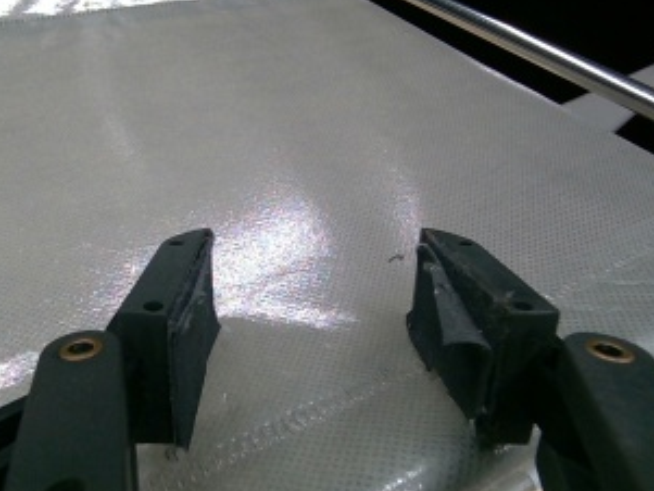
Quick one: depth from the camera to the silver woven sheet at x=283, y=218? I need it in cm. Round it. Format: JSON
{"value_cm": 19}
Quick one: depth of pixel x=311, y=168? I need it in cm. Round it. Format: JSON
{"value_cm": 21}
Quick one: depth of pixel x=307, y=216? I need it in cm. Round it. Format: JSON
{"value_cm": 19}
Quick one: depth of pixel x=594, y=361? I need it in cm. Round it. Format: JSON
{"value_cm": 7}
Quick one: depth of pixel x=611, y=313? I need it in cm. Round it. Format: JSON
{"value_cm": 16}
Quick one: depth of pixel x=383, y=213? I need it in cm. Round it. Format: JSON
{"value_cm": 19}
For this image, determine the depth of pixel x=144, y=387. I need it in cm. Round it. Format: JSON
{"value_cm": 7}
